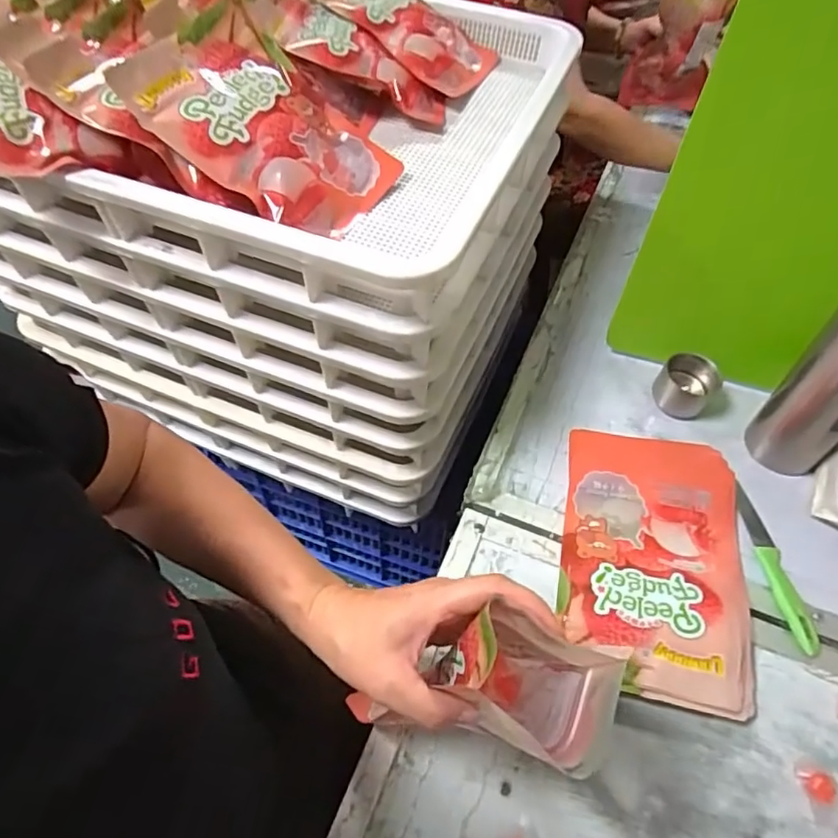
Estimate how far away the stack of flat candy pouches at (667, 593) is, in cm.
56.0
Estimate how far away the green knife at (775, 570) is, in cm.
57.3
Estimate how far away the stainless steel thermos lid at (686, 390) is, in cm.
66.9
